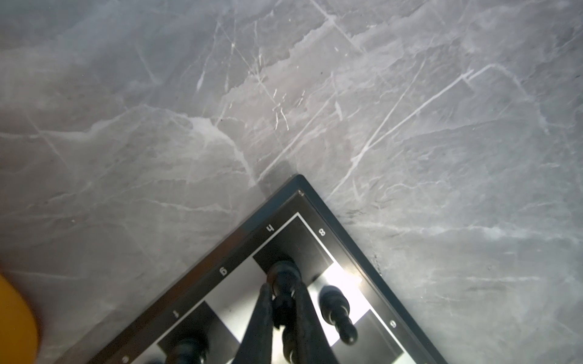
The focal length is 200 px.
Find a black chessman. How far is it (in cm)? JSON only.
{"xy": [189, 352], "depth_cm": 10.0}
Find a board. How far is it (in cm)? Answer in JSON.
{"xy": [294, 229], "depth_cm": 11.0}
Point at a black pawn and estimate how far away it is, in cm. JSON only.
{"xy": [335, 306], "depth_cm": 10.4}
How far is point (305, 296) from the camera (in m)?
0.082
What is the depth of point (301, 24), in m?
0.127
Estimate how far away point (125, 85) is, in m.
0.120
